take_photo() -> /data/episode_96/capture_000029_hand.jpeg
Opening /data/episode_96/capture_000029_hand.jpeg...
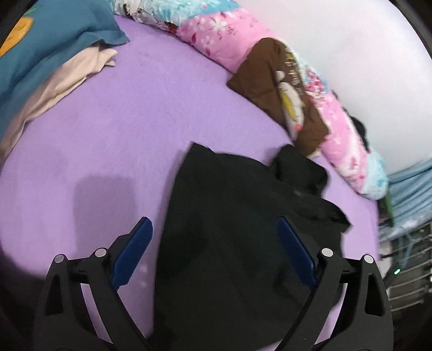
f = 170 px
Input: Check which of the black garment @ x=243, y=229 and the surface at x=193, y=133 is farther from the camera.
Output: The surface at x=193, y=133.
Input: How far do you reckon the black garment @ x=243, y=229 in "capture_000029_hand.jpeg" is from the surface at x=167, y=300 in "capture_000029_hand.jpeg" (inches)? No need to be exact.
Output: 6 in.
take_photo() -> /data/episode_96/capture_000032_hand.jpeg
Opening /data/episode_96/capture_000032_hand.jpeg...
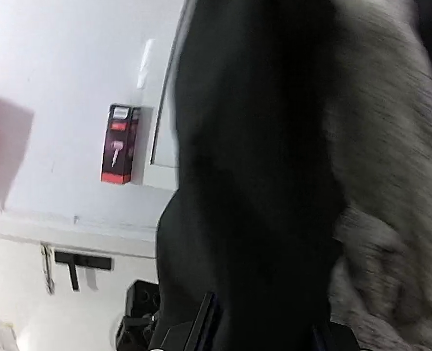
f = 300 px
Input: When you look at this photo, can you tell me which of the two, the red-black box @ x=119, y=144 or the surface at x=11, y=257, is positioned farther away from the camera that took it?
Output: The surface at x=11, y=257.
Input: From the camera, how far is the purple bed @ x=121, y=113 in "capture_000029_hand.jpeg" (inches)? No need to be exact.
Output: 10 in.
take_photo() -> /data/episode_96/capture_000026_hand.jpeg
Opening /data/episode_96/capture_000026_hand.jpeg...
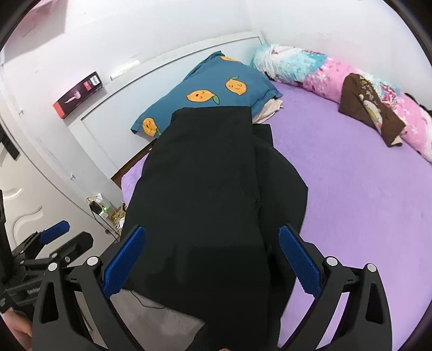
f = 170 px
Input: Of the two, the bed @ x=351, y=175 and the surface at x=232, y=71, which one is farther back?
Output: The surface at x=232, y=71.
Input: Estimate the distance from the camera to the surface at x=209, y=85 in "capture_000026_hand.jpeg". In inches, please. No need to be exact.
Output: 23 in.
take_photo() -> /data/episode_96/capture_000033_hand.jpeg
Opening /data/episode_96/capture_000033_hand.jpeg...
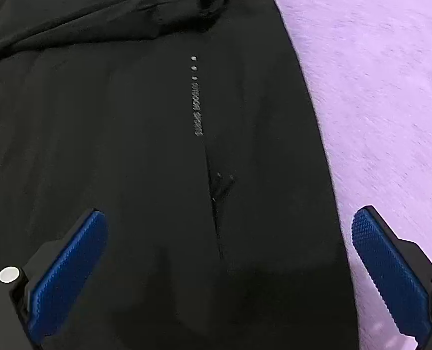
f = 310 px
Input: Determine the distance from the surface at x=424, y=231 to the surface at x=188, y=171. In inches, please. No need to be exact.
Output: 6 in.
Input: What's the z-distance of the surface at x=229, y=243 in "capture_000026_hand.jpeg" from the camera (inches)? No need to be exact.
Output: 7 in.
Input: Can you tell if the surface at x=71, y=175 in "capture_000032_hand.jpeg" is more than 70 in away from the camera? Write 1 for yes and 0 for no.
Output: 0
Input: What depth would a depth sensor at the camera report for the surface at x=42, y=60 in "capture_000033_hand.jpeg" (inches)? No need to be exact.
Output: 12 in.
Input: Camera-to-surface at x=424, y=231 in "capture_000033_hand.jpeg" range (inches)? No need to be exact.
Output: 6 in.
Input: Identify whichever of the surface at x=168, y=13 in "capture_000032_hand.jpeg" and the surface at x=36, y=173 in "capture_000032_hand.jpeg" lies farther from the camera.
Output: The surface at x=36, y=173 in "capture_000032_hand.jpeg".
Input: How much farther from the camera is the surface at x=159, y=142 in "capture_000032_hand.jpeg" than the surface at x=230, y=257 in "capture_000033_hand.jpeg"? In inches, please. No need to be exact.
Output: 25 in.
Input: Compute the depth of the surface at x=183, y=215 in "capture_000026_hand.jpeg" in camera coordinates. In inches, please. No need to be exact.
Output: 8 in.
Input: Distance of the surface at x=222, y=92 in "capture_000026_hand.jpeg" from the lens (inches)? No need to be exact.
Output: 23 in.
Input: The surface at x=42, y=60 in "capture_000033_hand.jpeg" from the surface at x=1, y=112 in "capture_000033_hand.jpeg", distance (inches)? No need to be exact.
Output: 3 in.
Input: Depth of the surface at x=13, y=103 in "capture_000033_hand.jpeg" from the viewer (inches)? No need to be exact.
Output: 11 in.
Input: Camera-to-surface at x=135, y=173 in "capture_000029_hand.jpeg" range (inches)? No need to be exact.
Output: 9 in.
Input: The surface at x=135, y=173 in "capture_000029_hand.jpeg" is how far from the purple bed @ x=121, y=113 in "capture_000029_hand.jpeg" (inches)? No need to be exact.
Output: 5 in.
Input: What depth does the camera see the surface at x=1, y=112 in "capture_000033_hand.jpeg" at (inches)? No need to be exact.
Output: 10 in.
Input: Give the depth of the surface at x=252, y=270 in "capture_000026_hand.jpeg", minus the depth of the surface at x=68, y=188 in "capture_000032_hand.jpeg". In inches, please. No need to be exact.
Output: -32 in.
